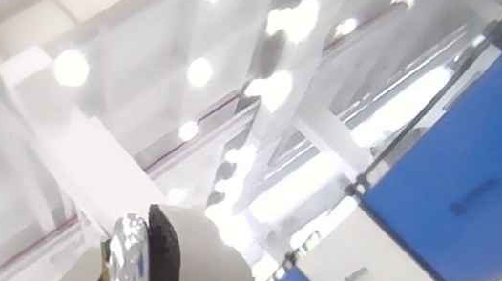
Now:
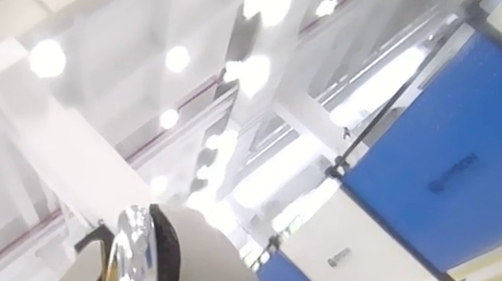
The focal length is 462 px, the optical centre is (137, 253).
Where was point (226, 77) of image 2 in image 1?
[248, 92]
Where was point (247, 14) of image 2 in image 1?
[270, 31]
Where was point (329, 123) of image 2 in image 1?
[350, 141]
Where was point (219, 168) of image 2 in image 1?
[238, 182]
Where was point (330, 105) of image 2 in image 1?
[352, 123]
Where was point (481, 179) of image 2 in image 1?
out of view
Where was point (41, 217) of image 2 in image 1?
[57, 224]
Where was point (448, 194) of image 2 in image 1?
[469, 217]
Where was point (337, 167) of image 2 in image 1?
[357, 185]
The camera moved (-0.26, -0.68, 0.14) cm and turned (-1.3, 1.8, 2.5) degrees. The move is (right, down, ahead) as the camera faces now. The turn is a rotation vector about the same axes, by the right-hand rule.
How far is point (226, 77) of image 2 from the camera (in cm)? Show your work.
Match in image 1: (248, 92)
Lens distortion: small
Without the rotation = (248, 92) rotated by (1.3, -1.8, -2.5) degrees = (226, 77)
Shift in x = 226 - 226 = 0 px, too small to triangulate
Estimated depth ≈ 475.2 cm
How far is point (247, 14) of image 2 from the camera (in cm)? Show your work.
Match in image 1: (270, 31)
Lens distortion: small
Without the rotation = (270, 31) rotated by (1.3, -1.8, -2.5) degrees = (246, 15)
Shift in x = 246 - 247 = -1 px, too small to triangulate
Estimated depth ≈ 420.3 cm
